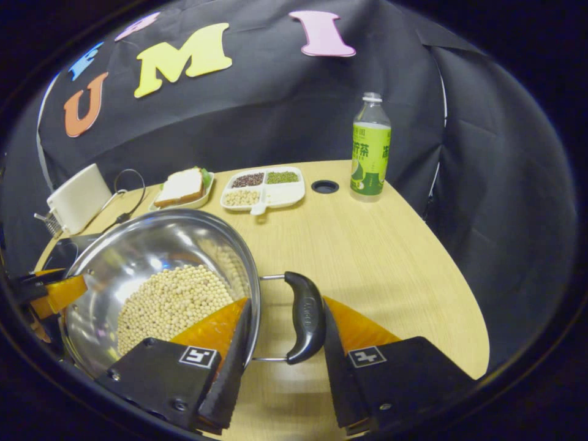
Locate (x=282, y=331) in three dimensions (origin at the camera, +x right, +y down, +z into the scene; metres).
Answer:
(-0.010, 0.123, 0.166)

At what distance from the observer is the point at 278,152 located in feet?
1.98

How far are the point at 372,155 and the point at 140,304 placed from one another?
40.1cm

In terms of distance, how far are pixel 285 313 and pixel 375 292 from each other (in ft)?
0.33

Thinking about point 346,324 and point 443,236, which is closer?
point 346,324

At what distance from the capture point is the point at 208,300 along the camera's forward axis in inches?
7.18

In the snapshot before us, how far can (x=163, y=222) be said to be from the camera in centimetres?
21.5

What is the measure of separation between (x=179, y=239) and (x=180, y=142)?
505 mm

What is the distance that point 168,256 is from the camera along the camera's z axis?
0.22 metres

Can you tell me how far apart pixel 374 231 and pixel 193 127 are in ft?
2.01

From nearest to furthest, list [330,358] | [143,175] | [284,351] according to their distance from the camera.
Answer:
[330,358], [284,351], [143,175]

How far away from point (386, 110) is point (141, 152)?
0.86m

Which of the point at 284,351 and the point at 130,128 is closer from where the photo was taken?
the point at 284,351

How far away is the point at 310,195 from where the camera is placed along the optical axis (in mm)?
365

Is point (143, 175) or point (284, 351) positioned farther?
point (143, 175)

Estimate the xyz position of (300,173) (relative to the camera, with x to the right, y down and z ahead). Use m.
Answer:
(0.015, -0.116, 0.420)

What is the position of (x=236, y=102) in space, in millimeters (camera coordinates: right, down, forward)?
(-167, -410, 482)

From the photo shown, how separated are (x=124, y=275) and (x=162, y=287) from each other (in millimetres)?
72

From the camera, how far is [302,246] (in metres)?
0.26

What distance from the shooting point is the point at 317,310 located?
0.11 meters

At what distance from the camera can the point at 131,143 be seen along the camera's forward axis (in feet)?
1.57

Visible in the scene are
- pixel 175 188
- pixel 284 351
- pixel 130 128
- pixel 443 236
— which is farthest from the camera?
pixel 443 236

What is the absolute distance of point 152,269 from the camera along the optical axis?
21.2 cm
